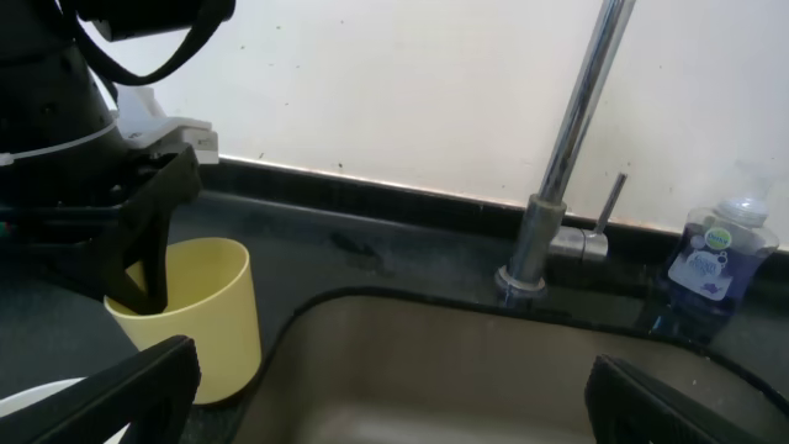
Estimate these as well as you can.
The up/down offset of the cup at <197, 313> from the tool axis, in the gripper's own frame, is 6.1 centimeters down.
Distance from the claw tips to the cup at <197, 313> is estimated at 14.9 centimeters.
